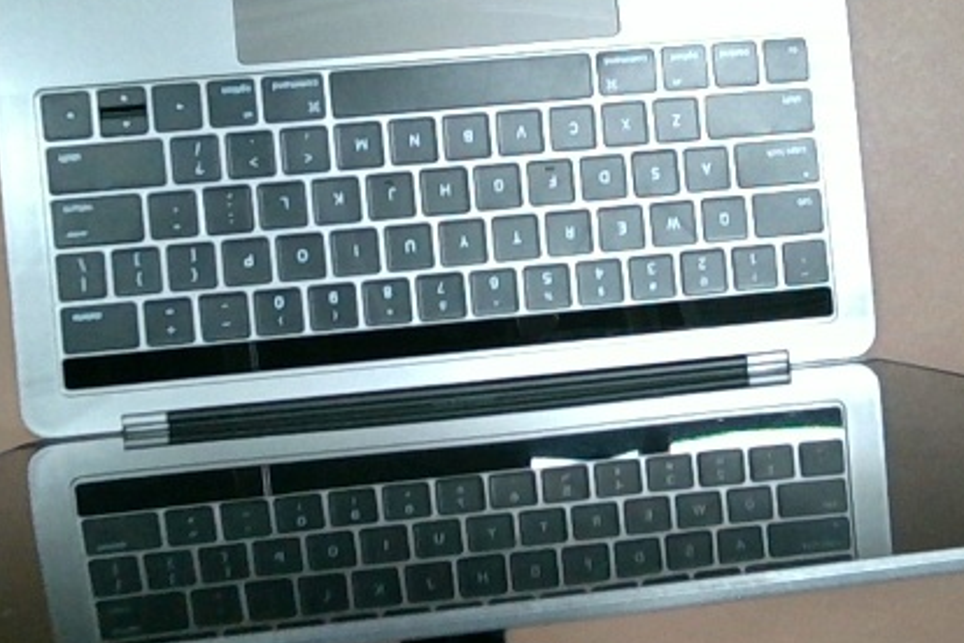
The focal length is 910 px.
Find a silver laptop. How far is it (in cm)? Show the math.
Location: (429, 152)
Edge pixels: (7, 249), (860, 168)
Apparent size = √((860 − 7)² + (249 − 168)²) = 857 px
Actual size ≈ 30.1 cm
Depth = focal length × actual size ÷ apparent size = 910 × 30.1 ÷ 857 = 32.0 cm
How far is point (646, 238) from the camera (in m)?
0.322
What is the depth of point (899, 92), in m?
0.333
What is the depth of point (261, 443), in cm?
30.3
